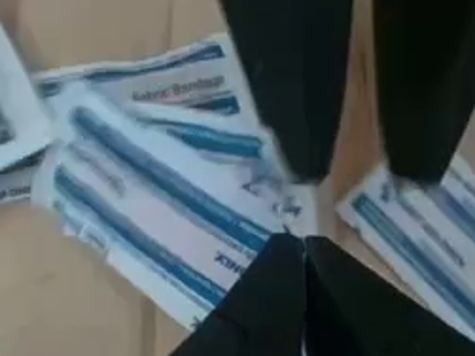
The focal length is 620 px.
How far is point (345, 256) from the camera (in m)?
0.096
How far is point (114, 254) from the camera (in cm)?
15.6
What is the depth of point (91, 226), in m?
0.158
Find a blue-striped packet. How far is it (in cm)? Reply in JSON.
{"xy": [148, 201], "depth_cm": 16.0}
